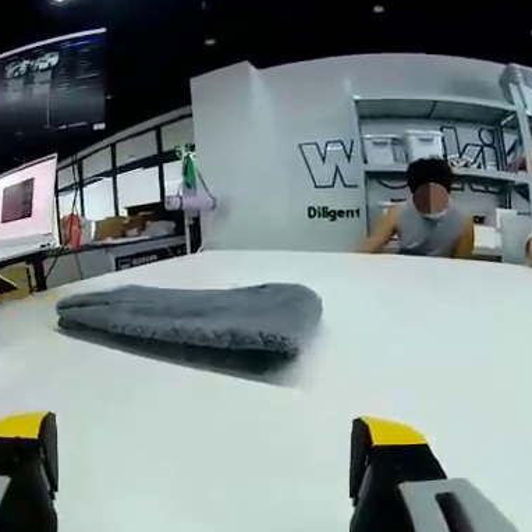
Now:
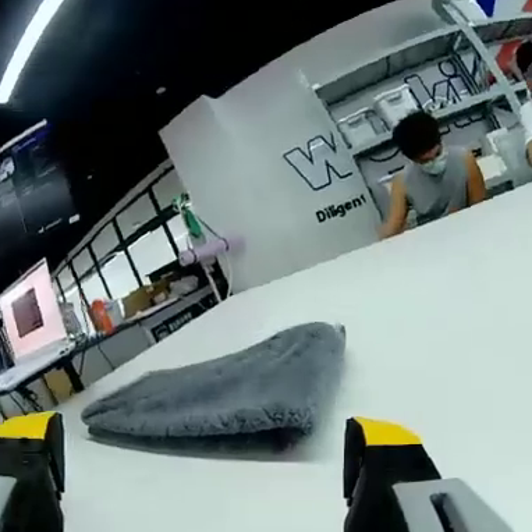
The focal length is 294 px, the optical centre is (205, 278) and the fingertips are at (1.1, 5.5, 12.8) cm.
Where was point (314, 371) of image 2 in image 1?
[302, 316]
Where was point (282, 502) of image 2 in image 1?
[262, 411]
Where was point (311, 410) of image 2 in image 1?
[298, 340]
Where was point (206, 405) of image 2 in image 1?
[196, 320]
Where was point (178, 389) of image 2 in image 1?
[165, 303]
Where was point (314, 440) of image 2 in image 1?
[293, 370]
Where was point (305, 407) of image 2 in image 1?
[295, 337]
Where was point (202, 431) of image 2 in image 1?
[191, 338]
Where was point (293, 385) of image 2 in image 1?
[283, 322]
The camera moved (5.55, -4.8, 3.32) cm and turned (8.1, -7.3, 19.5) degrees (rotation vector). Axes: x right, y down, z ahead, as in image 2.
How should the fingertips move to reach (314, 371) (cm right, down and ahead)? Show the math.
Match in image 1: (302, 316)
Lens distortion: too large to triangulate
Depth ≈ 25.5 cm
Right of the camera ≈ 10.3 cm
Down from the camera ≈ 8.8 cm
From the fingertips = (right, down, depth) - fingertips = (10.3, 8.8, 25.5) - (1.1, 5.5, 12.8) = (9.2, 3.3, 12.7) cm
Between the fingers? no
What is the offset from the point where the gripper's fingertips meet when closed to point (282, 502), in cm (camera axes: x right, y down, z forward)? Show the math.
Match in image 1: (262, 411)
Lens distortion: too large to triangulate
Depth ≈ 16.0 cm
Right of the camera ≈ 5.5 cm
Down from the camera ≈ 16.0 cm
From the fingertips = (right, down, depth) - fingertips = (5.5, 16.0, 16.0) - (1.1, 5.5, 12.8) = (4.4, 10.5, 3.2) cm
Between the fingers? no
